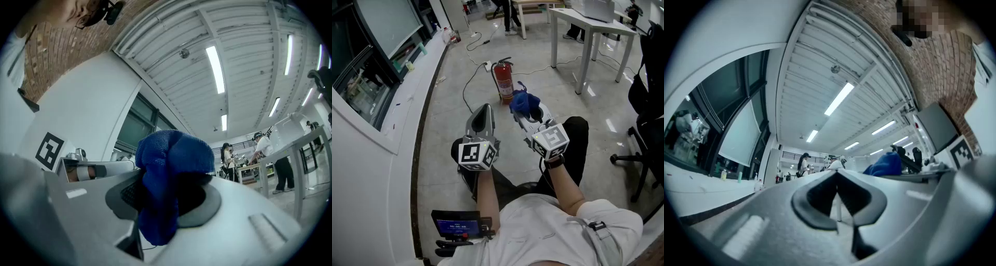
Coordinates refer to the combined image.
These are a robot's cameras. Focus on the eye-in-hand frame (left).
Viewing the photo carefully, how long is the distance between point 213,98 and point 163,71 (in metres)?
1.71

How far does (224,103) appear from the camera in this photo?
2.26 m

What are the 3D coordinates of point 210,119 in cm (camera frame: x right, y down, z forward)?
(191.8, -54.0, 303.8)

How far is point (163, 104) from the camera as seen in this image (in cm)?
235.8

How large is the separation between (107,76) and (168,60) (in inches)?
53.13

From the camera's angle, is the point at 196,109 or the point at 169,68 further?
the point at 196,109

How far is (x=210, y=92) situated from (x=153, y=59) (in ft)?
5.89

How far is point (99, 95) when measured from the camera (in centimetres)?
91.7

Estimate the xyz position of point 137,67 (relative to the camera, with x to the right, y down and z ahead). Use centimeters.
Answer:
(-64.4, -155.7, 152.4)

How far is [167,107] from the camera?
246.1 cm

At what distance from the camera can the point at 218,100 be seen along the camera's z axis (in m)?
2.21

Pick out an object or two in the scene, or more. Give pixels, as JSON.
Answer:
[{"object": "blue cloth", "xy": [168, 181]}]

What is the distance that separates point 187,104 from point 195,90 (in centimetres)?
55.2

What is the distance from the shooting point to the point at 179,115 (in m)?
2.96

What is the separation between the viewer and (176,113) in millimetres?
2749

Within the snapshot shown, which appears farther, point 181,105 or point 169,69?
point 181,105

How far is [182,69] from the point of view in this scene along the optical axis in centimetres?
159.1

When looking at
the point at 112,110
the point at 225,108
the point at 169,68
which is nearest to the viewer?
the point at 112,110
